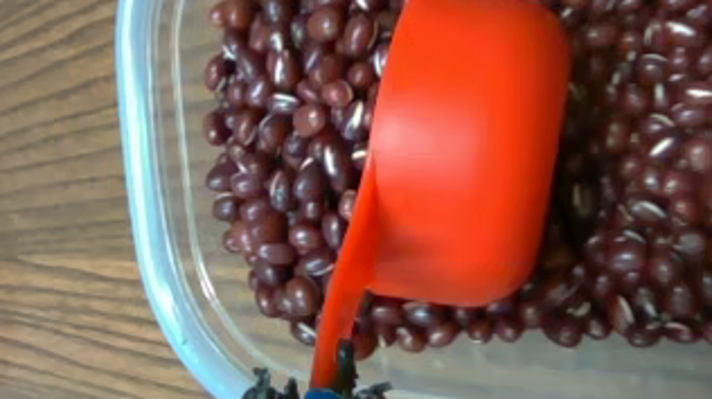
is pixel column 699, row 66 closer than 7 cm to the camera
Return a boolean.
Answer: false
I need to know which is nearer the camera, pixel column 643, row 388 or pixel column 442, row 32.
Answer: pixel column 442, row 32
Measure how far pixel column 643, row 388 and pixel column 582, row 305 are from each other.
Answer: approx. 4.4 cm
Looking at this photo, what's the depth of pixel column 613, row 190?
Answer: approx. 14.3 cm
